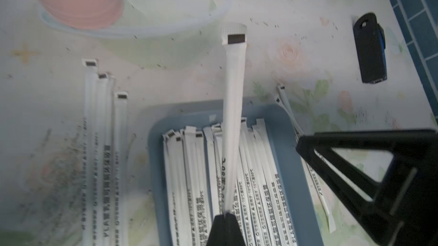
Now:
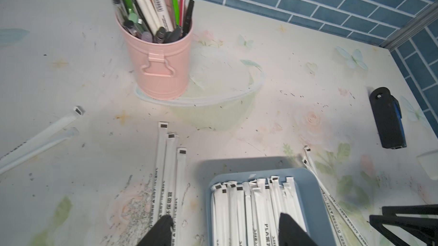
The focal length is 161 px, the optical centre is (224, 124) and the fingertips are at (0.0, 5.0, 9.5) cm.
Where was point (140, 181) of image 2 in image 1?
[64, 136]
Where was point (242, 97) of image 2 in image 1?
[201, 26]
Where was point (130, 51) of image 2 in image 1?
out of view
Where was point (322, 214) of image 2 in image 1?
[294, 154]
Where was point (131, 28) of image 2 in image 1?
out of view
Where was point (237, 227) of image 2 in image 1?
[197, 176]
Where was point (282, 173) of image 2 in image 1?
[250, 113]
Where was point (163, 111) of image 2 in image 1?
[89, 44]
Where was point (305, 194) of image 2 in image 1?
[278, 136]
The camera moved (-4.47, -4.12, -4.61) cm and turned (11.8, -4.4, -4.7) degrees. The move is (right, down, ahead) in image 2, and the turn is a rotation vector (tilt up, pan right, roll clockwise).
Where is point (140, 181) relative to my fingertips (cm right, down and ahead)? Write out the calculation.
In image 1: (64, 136)
Lens distortion: small
With the camera's turn undone = (64, 136) rotated by (-11.8, 4.4, 4.7) degrees = (81, 156)
Shift in x = 81 - 140 = -59 px
Pixels from centre = 81 - 224 = -143 px
Depth = (focal length * move right - pixels from centre * move ahead) / shift = (161 * (-4.47) - (-143) * (-4.61)) / (-59) = (-719.67 - 659.23) / (-59) = -1378.9 / (-59) = 23.4 cm
Right of the camera ~ -12.1 cm
Down from the camera ~ 7.7 cm
Offset = (right, down, depth) - fingertips = (-12.1, 7.7, 23.4) - (0.0, 5.0, 9.5) = (-12.1, 2.7, 13.9) cm
Between the fingers? no
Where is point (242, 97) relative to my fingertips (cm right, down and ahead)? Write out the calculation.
In image 1: (201, 26)
Lens distortion: small, but non-square pixels can throw off triangulation
Estimated depth ~ 34.0 cm
Right of the camera ~ 3.9 cm
Down from the camera ~ -5.5 cm
Offset = (right, down, depth) - fingertips = (3.9, -5.5, 34.0) - (0.0, 5.0, 9.5) = (3.9, -10.5, 24.5) cm
Between the fingers? no
